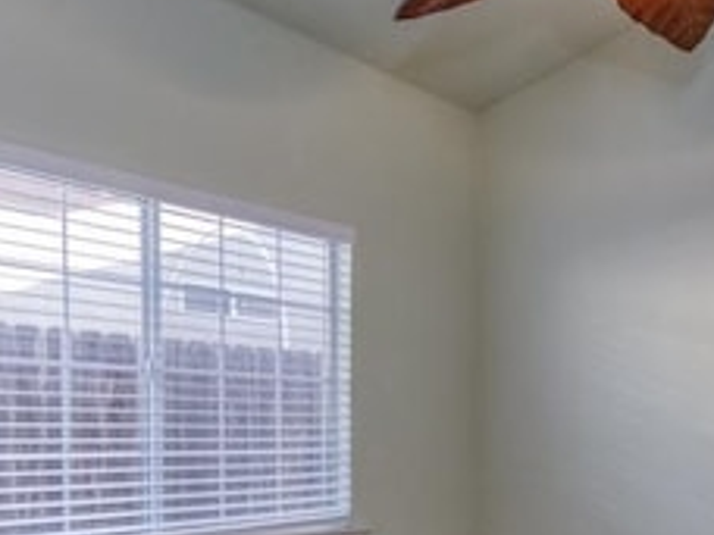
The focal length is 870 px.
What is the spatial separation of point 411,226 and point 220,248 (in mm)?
922

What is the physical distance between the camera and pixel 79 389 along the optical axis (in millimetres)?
2640

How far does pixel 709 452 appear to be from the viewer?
2980 millimetres

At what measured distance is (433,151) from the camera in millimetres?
3816

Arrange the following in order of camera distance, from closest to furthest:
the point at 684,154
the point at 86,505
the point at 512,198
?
the point at 86,505
the point at 684,154
the point at 512,198

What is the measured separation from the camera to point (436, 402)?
3.66 metres

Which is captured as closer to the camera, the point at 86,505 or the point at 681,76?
the point at 86,505

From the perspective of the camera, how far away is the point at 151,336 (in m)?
2.84

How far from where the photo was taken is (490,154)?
12.9 feet

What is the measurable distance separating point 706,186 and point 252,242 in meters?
1.66

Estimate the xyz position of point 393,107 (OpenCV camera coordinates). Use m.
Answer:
(0.17, -0.63, 3.66)

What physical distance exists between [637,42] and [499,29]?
557mm

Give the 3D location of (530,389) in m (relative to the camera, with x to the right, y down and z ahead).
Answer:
(0.75, 0.53, 3.62)

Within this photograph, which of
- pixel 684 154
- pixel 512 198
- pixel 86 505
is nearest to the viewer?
pixel 86 505

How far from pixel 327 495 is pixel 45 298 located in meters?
1.28

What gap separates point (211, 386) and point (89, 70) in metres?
1.02

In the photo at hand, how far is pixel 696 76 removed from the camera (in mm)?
3250

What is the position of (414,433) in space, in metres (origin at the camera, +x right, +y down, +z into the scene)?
(0.25, 0.69, 3.55)

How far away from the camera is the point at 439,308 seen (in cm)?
374

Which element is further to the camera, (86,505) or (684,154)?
(684,154)

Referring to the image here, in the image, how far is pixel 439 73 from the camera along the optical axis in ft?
12.0

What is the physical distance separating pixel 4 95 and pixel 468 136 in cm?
200
